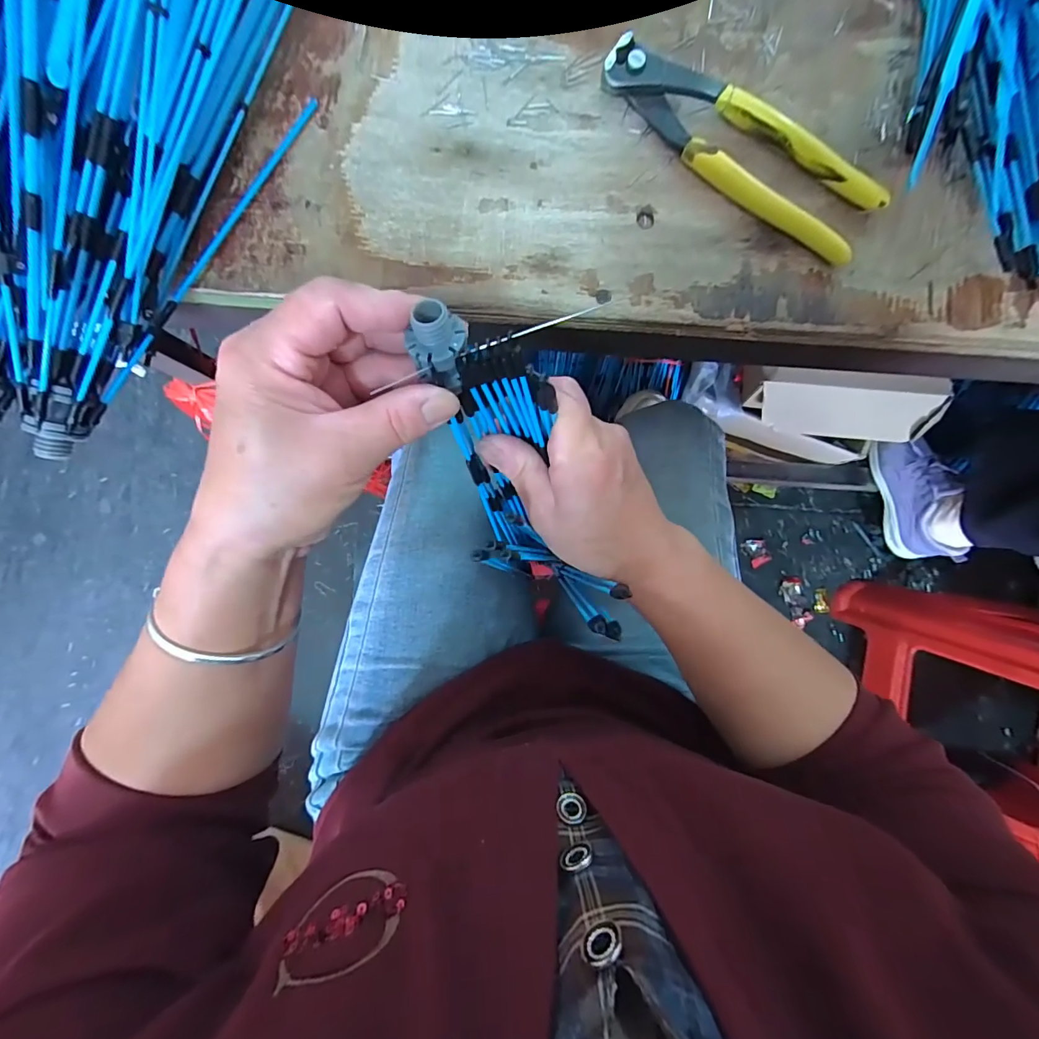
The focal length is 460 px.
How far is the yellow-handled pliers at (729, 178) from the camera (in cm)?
25.2
